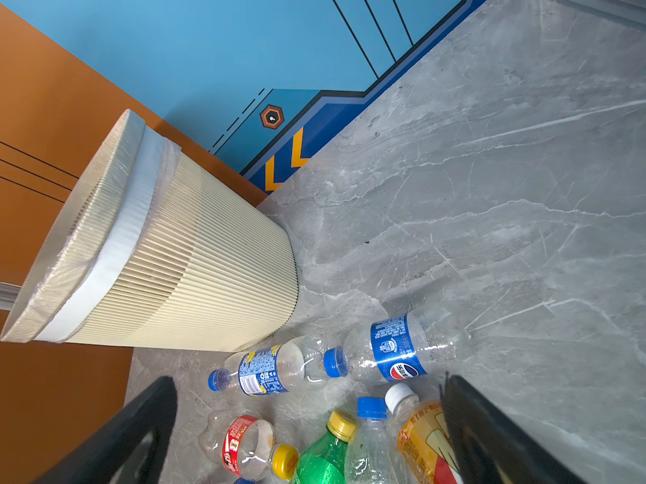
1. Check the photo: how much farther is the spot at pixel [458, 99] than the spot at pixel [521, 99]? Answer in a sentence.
From the camera, the spot at pixel [458, 99] is more distant than the spot at pixel [521, 99] by 5.5 cm.
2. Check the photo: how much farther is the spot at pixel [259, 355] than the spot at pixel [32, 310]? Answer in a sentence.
From the camera, the spot at pixel [259, 355] is more distant than the spot at pixel [32, 310] by 14.4 cm.
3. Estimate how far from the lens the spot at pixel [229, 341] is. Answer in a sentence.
The spot at pixel [229, 341] sits 43.0 cm from the camera.
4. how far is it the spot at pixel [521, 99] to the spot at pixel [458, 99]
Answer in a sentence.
A string stretched from the spot at pixel [521, 99] to the spot at pixel [458, 99] would measure 7.9 cm.
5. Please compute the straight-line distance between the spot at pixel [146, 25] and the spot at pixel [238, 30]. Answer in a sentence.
distance from the spot at pixel [146, 25] to the spot at pixel [238, 30] is roughly 12.7 cm
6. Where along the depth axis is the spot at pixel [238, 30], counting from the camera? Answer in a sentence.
From the lens, the spot at pixel [238, 30] is about 39.8 cm away.
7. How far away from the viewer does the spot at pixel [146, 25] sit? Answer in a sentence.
The distance from the camera to the spot at pixel [146, 25] is 36.3 cm.
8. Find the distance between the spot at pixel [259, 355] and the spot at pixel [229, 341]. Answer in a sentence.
From the spot at pixel [259, 355] to the spot at pixel [229, 341] it is 8.1 cm.
